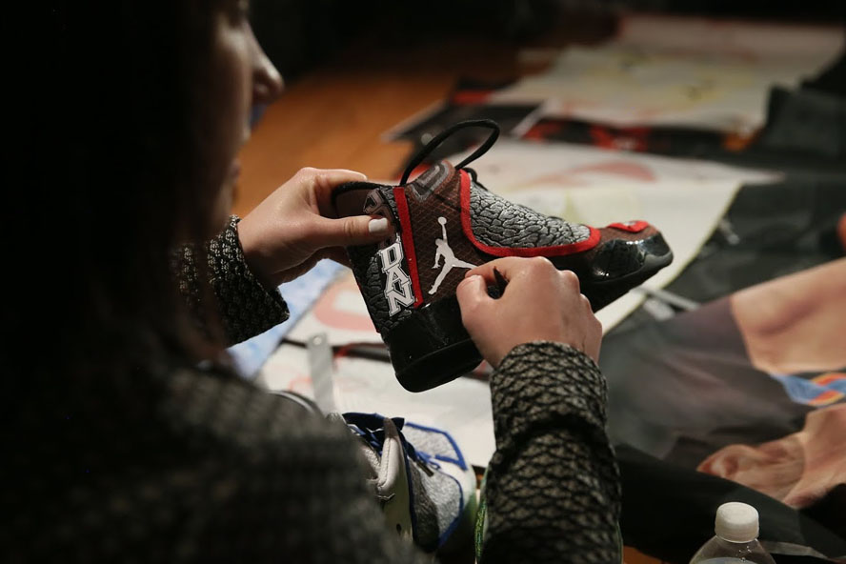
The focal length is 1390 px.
Work out how long the black shoe lace loop @ 447,134 is. Report lengths in cm.
about 9.1 cm
Can I get the width of the black shoe lace loop @ 447,134, in cm?
about 3.5 cm
